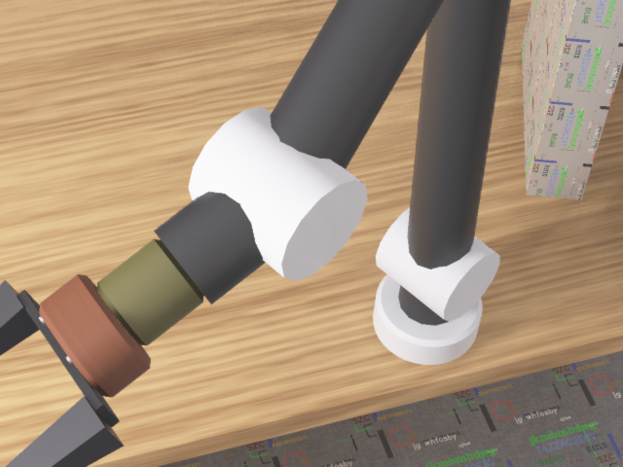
Q1. Say how far the spot at (273, 100) is from the spot at (274, 145).
1) 2.2 feet 2) 1.0 feet 3) 4.5 feet
A1. 1)

Q2. Not the pixel distance, the real one: how far is the spot at (619, 83) from the spot at (598, 109)?
1) 1.5 feet 2) 0.7 feet
A2. 2)

Q3. Please compare the spot at (274, 145) and the spot at (437, 260) and say which is nearer to the camera.
1) the spot at (437, 260) 2) the spot at (274, 145)
A3. 2)

Q4. Estimate the distance that separates the spot at (437, 260) and the spot at (518, 380).
1) 6.3 feet 2) 12.4 feet 3) 1.6 feet 4) 3.2 feet
A4. 4)

Q5. Is it more than 2 feet from the camera to the spot at (619, 83)?
1) Yes 2) No
A5. 1)

Q6. Is the camera more than 4 feet away from the spot at (518, 380)?
1) No 2) Yes
A6. 2)

Q7. Which one is closer up, the spot at (438, 34) or the spot at (273, 100)?
1) the spot at (438, 34) 2) the spot at (273, 100)
A7. 1)

Q8. Tell me how far into the scene the spot at (598, 109) sits, measured from the camera.
1) 2.7 feet 2) 1.6 feet 3) 4.5 feet
A8. 3)

